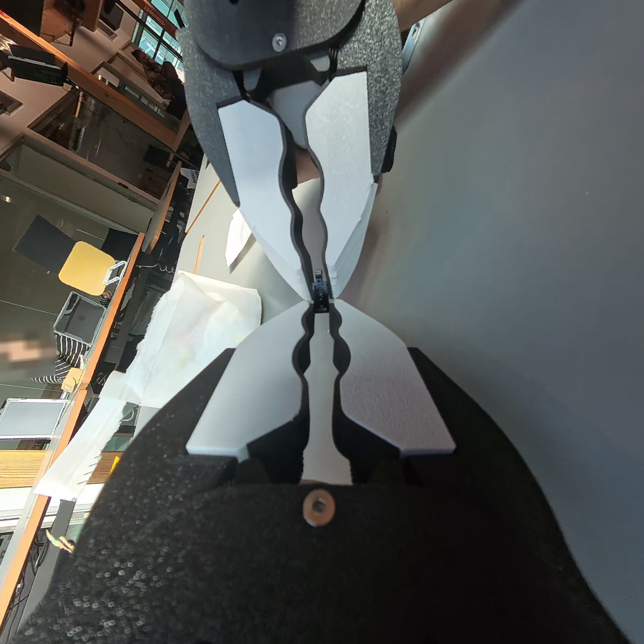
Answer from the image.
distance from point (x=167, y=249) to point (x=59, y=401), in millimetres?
1357 millimetres
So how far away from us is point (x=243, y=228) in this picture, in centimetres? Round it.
Around 37 centimetres.
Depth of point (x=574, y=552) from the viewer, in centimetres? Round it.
I'd say 8 centimetres.
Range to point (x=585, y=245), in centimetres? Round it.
About 10 centimetres.
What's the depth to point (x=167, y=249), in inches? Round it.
Maybe 92 inches.
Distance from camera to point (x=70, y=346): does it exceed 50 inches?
yes
